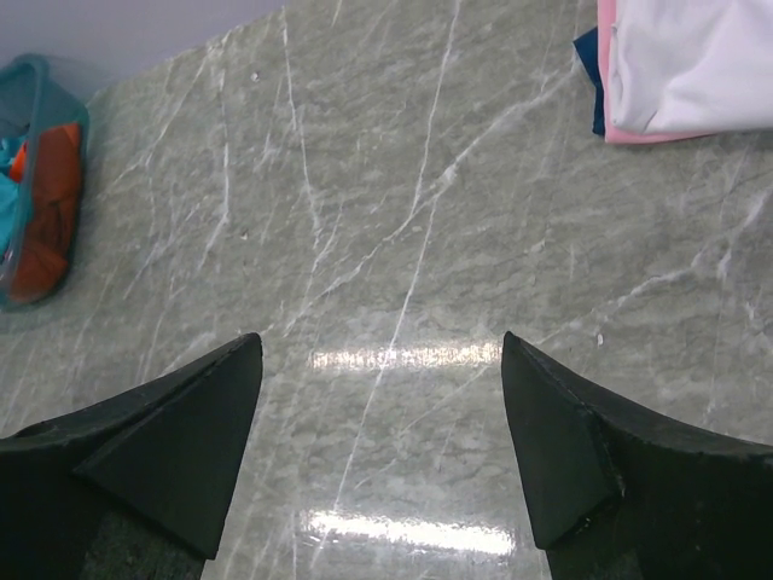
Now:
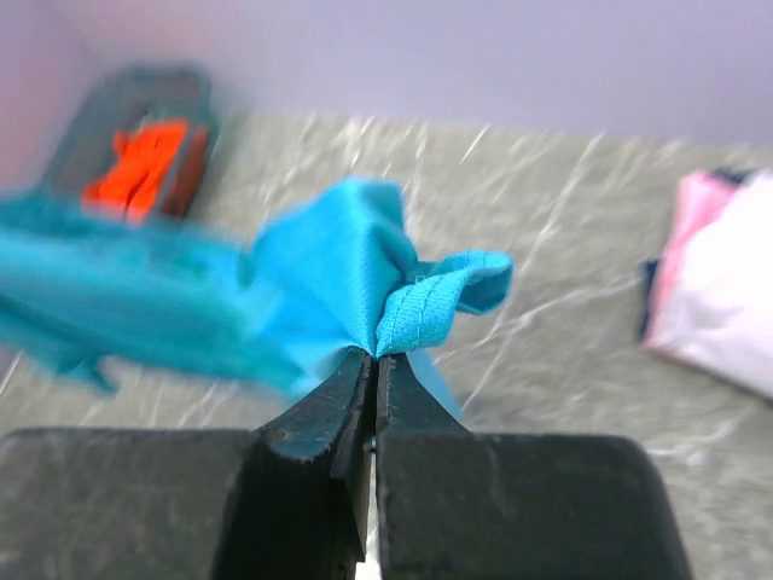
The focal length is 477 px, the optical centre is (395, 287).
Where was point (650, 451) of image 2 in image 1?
[656, 278]
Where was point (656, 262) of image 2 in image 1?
[593, 33]
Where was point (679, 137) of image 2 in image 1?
out of view
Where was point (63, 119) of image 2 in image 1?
out of view
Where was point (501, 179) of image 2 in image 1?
[379, 27]
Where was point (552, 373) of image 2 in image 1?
[499, 229]
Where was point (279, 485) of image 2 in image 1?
on the gripper
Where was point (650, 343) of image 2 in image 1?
[612, 135]
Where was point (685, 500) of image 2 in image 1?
[726, 327]
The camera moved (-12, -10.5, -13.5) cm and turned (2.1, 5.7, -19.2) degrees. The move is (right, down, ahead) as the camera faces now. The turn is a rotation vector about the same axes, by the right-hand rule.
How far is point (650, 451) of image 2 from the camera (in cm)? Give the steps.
In image 1: (656, 278)
Lens distortion: small
With the camera's turn undone = (656, 278) rotated by (-2.1, -5.7, 19.2) degrees = (585, 370)
Disparity in y = 370 − 451 = -81 px
Pixels from centre = 370 − 287 = 83 px
Depth = (focal length × move down − pixels from centre × move ahead) / disparity = (477 × (-10.5) − 83 × (-13.5)) / (-81) = (-5008.5 − (-1120.5)) / (-81) = -3888 / (-81) = 48.0 cm
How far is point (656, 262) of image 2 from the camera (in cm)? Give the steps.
In image 1: (593, 33)
Lens distortion: small
With the camera's turn undone = (593, 33) rotated by (-2.1, -5.7, 19.2) degrees = (602, 131)
Disparity in y = 131 − 262 = -131 px
Pixels from centre = 131 − 287 = -156 px
Depth = (focal length × move down − pixels from centre × move ahead) / disparity = (477 × (-10.5) − (-156) × (-13.5)) / (-131) = (-5008.5 − 2106) / (-131) = -7114.5 / (-131) = 54.3 cm
